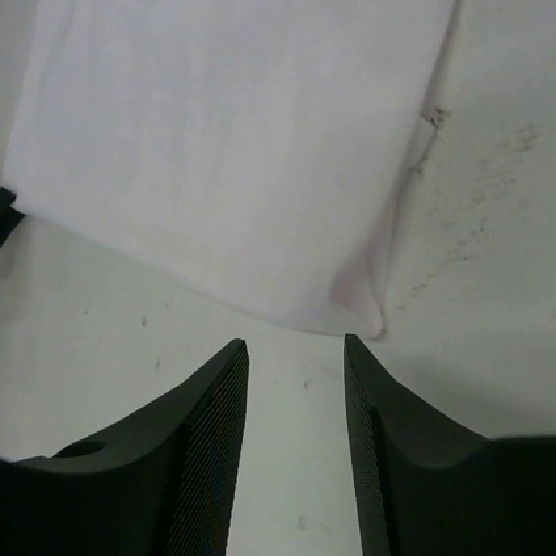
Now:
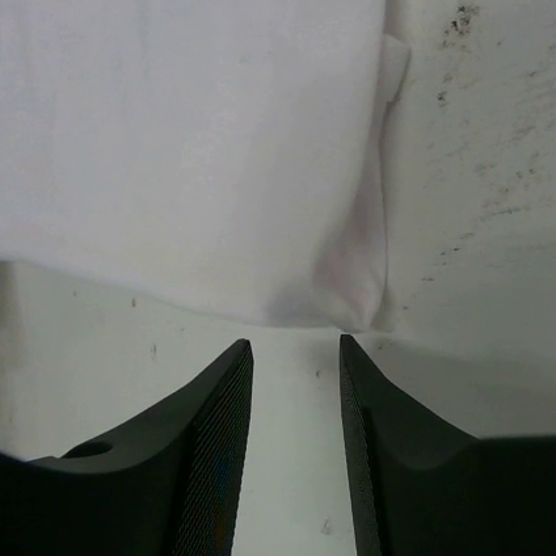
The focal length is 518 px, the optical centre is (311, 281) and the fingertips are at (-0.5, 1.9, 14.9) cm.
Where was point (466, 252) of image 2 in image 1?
[431, 288]
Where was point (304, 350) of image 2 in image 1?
[297, 360]
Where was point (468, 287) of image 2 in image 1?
[432, 315]
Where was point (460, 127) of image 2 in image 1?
[432, 194]
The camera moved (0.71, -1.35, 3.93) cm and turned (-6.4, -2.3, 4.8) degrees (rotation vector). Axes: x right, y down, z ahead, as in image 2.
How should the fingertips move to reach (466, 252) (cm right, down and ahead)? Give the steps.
Same point in image 1: (431, 288)
Lens distortion: small
With the camera's turn undone = (431, 288) rotated by (6.4, 2.3, -4.8) degrees = (452, 219)
Shift in y = 219 - 252 = -33 px
Pixels from centre = 219 - 281 = -62 px
Depth = (focal length * move down - pixels from centre * move ahead) / shift = (518 * (-1.35) - (-62) * 3.93) / (-33) = (-699.3 - (-243.66)) / (-33) = -455.64 / (-33) = 13.8 cm
Right of the camera = (x - centre x) * depth / focal length = (466 - 311) * 13.8 / 518 = 4.1 cm
Down from the camera = (y - centre y) * depth / focal length = (252 - 281) * 13.8 / 518 = -0.8 cm
From the fingertips = (right, down, depth) - fingertips = (4.1, -0.8, 13.8) - (-0.5, 1.9, 14.9) = (4.6, -2.7, -1.1) cm
Between the fingers? no
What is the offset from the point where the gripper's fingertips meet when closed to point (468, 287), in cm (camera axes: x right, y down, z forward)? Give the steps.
Same point in image 1: (432, 315)
Lens distortion: small
With the camera's turn undone = (432, 315) rotated by (6.4, 2.3, -4.8) degrees = (454, 246)
Shift in y = 246 - 287 = -41 px
Pixels from centre = 246 - 281 = -35 px
Depth = (focal length * move down - pixels from centre * move ahead) / shift = (518 * (-1.35) - (-35) * 3.93) / (-41) = (-699.3 - (-137.55)) / (-41) = -561.75 / (-41) = 13.7 cm
Right of the camera = (x - centre x) * depth / focal length = (468 - 311) * 13.7 / 518 = 4.2 cm
Down from the camera = (y - centre y) * depth / focal length = (287 - 281) * 13.7 / 518 = 0.2 cm
From the fingertips = (right, down, depth) - fingertips = (4.2, 0.2, 13.7) - (-0.5, 1.9, 14.9) = (4.7, -1.7, -1.2) cm
Between the fingers? no
